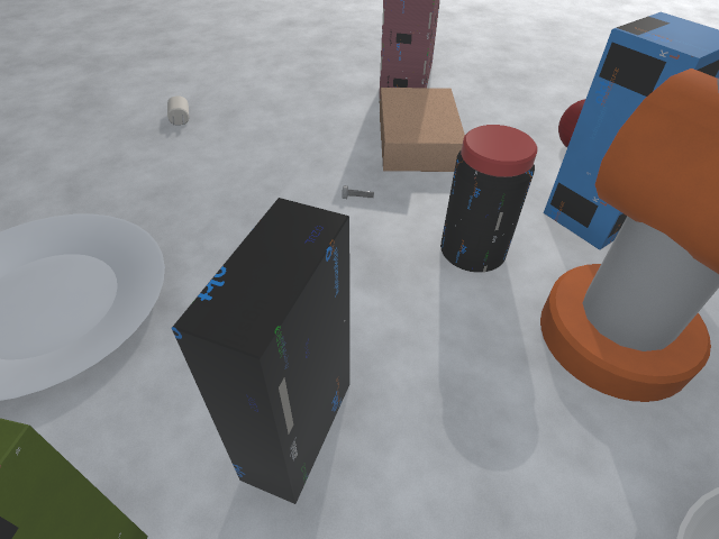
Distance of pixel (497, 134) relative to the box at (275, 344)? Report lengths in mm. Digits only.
292
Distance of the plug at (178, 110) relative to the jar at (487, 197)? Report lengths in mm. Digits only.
453
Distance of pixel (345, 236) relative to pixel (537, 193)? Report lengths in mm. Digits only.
378
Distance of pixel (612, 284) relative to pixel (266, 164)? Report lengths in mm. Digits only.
413
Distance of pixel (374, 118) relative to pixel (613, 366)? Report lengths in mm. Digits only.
462
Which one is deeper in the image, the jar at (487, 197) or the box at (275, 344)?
jar
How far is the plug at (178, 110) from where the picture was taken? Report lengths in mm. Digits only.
642
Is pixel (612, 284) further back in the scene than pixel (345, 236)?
Yes.
